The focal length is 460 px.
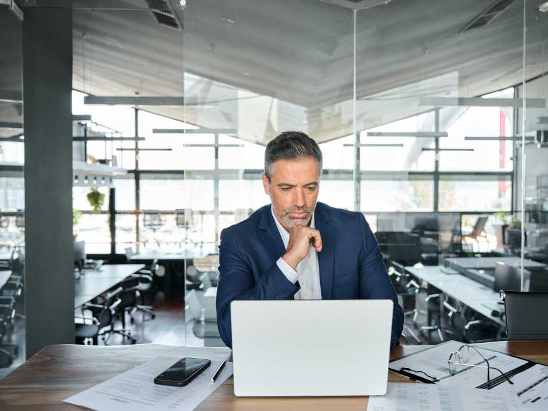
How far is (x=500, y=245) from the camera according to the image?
3.93 metres

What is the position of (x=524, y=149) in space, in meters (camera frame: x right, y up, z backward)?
(2.12, 0.47, -3.84)

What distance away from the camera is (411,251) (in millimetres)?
3972

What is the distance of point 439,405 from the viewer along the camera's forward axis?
3.70 ft

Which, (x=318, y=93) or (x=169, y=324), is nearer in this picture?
(x=318, y=93)

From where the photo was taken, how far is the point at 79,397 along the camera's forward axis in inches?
48.4

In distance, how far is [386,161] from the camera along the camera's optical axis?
3.90m

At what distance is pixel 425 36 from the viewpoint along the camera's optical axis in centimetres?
386

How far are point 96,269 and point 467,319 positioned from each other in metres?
5.38

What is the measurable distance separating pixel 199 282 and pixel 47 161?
1728 mm

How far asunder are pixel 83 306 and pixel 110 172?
1974 mm

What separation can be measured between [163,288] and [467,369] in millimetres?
8666

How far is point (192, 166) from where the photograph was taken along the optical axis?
3.65m

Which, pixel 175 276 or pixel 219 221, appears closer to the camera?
pixel 219 221

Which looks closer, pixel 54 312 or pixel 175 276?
pixel 54 312

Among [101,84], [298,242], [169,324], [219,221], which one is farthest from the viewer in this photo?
[101,84]

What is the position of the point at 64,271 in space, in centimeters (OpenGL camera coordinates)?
(-185, -58, -415)

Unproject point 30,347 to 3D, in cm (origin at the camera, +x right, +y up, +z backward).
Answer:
(-210, -123, -408)

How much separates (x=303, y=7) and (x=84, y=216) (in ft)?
24.1

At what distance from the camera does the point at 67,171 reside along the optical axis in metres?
4.14

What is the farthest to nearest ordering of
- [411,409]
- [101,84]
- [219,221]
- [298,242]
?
[101,84] → [219,221] → [298,242] → [411,409]

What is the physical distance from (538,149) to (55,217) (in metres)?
4.17

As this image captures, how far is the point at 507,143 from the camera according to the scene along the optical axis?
12.7 feet
